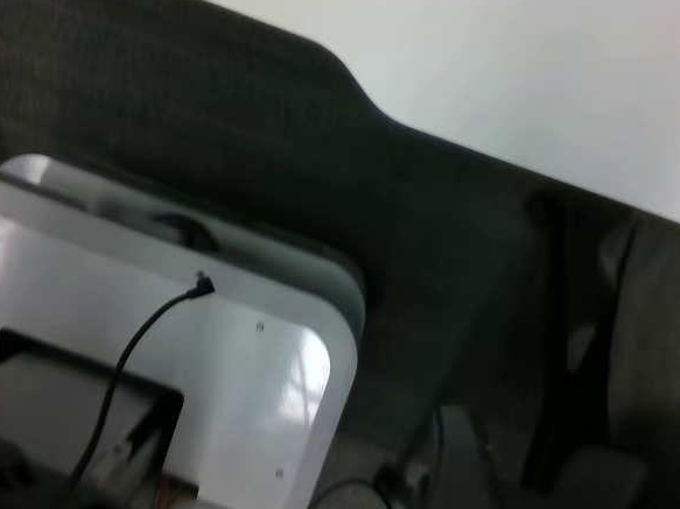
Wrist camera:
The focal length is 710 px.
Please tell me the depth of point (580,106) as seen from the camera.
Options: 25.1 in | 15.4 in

15.4 in

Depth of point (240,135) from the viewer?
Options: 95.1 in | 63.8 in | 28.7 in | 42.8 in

42.8 in

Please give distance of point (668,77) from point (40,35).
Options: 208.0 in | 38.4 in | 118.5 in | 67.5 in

38.4 in

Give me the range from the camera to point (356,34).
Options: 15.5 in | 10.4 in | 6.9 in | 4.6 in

15.5 in

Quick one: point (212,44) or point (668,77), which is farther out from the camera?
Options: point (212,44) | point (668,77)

point (212,44)

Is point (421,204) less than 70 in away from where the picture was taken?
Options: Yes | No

Yes

